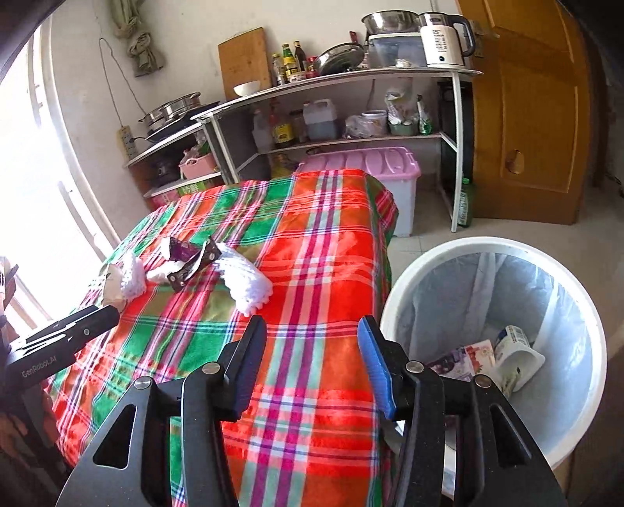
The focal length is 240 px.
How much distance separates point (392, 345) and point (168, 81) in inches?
73.46

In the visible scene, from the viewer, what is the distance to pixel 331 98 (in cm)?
103.6

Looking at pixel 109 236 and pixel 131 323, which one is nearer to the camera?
pixel 131 323

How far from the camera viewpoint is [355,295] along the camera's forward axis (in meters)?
0.207

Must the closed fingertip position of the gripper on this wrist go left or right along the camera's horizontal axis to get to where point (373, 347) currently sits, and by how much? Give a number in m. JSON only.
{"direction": "right", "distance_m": 0.025}

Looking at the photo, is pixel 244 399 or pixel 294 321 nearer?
pixel 244 399

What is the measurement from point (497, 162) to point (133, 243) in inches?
53.73

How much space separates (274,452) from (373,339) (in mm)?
109

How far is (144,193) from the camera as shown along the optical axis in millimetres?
1226

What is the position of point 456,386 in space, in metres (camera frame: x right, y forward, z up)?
(0.051, 0.064, -0.043)

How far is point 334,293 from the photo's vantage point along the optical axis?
212 mm

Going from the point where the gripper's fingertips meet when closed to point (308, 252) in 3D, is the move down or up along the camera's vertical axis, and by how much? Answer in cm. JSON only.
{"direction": "up", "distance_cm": 4.7}

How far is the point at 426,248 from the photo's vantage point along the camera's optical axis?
935mm

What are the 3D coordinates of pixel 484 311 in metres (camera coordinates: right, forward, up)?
(0.227, 0.247, -0.063)

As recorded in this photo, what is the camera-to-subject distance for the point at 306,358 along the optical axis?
17.5cm

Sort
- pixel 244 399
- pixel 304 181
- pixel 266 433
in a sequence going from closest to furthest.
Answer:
pixel 244 399, pixel 266 433, pixel 304 181

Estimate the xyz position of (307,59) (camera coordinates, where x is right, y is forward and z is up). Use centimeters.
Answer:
(-1.3, 90.8, 104.8)

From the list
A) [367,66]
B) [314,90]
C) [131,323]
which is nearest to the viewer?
[131,323]

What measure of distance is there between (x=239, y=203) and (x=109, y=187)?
122.1 centimetres

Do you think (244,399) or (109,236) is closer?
(244,399)

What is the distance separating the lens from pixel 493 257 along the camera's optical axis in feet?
0.708

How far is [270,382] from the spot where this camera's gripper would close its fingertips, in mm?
73

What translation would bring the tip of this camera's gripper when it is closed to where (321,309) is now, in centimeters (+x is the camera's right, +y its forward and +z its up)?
(0.8, 7.6, -0.4)

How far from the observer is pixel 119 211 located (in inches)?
42.40

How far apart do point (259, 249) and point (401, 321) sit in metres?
0.190

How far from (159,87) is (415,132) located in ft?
5.438

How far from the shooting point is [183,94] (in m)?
1.126
